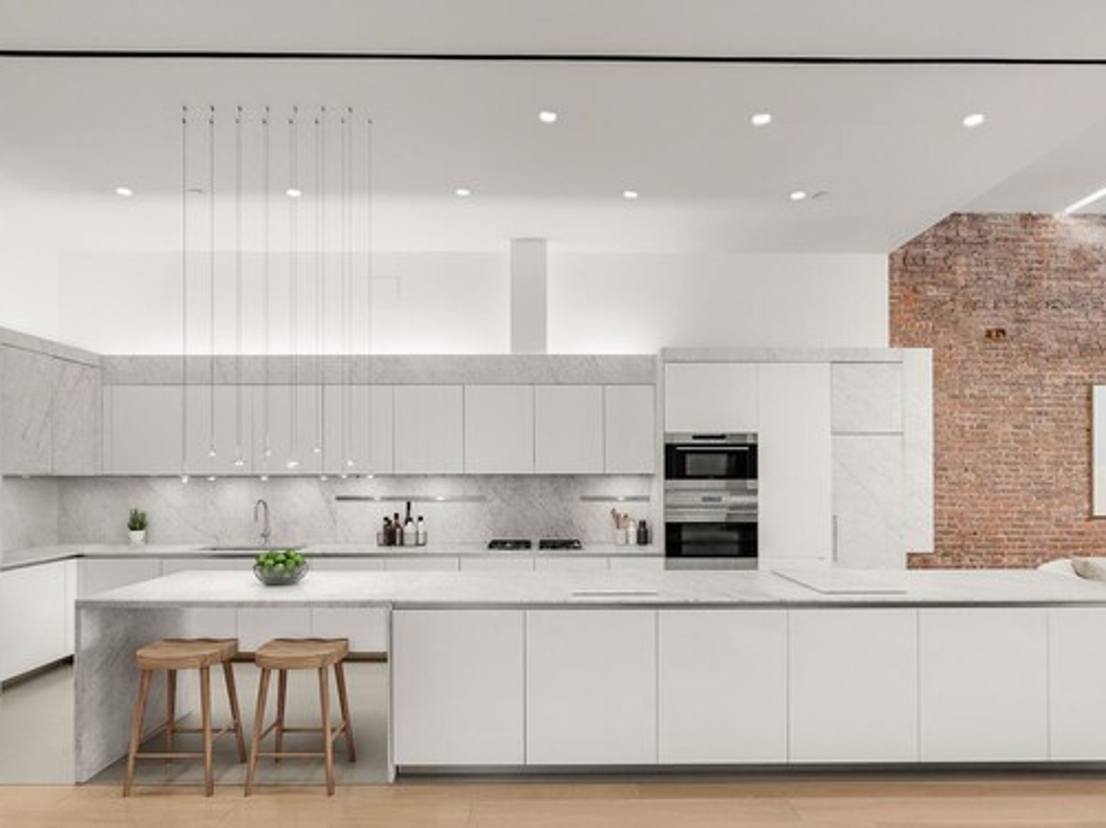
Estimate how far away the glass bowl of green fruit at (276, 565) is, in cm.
412.1
